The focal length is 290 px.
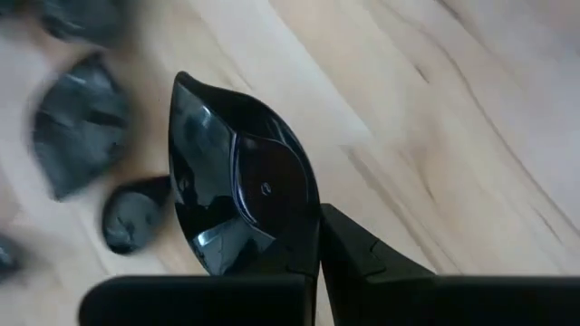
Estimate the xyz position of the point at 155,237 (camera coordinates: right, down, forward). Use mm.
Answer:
(-99, 55, 216)

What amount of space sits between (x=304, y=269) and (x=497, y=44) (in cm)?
18.2

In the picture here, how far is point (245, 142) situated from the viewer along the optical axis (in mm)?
109

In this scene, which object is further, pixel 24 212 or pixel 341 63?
pixel 24 212

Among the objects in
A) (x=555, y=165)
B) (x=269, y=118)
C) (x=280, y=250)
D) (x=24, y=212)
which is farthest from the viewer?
(x=24, y=212)

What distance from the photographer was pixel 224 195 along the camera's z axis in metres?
0.115

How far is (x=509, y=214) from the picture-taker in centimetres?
16.4

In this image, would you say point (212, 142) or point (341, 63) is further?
point (341, 63)

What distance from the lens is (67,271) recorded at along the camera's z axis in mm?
234

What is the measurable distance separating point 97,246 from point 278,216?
194 mm

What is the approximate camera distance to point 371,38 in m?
0.183

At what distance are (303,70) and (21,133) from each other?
0.813 feet

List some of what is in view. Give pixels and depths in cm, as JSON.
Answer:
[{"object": "black plate", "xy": [236, 211], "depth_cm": 11.2}]

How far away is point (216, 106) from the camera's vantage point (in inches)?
4.46

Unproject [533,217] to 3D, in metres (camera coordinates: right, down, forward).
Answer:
(0.136, 0.030, 0.161)

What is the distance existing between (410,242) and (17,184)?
0.315 meters

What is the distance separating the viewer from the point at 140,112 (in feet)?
0.724

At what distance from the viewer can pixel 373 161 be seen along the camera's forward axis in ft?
0.594
